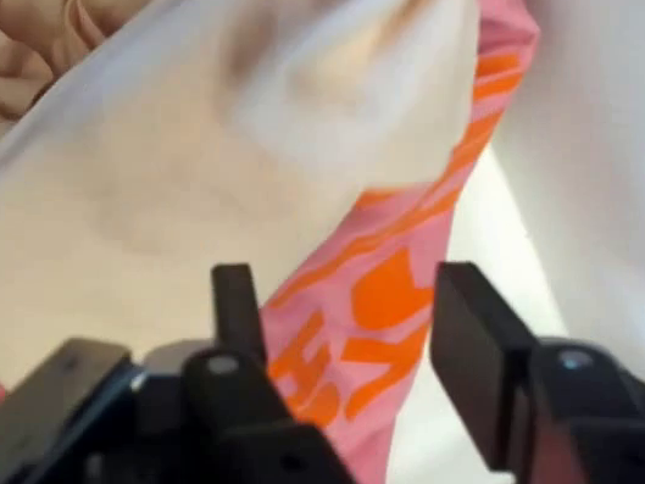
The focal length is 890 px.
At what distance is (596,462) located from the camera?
10.0cm

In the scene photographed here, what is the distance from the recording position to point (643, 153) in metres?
0.317

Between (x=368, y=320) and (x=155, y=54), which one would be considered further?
(x=368, y=320)

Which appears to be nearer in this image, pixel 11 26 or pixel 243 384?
pixel 243 384

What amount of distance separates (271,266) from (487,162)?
0.160 meters

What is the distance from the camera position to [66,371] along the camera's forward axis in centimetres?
12.1

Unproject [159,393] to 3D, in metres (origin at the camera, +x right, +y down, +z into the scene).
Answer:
(-0.023, 0.021, 0.124)

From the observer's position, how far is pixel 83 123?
254 millimetres

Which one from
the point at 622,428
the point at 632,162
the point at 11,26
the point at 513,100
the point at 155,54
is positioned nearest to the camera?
the point at 622,428

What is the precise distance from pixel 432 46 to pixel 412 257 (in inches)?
4.36

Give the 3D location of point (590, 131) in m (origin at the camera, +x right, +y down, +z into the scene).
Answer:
(0.095, -0.040, 0.338)

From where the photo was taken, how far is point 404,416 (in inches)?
16.57

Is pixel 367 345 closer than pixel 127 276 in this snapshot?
No

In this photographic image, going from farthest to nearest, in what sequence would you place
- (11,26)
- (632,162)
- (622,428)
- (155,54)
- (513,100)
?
1. (513,100)
2. (632,162)
3. (11,26)
4. (155,54)
5. (622,428)

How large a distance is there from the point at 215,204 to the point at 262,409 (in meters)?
0.159

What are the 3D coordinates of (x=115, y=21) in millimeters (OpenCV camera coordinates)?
(-68, -73, 289)

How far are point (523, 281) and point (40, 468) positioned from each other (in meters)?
0.348

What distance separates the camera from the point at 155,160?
0.261 meters

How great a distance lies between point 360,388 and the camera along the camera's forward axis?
13.86 inches

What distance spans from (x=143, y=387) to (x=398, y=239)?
22.8 centimetres

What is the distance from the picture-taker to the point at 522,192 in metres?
0.403

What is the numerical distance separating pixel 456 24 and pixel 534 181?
0.141 metres

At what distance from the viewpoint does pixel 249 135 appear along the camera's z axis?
0.260 metres
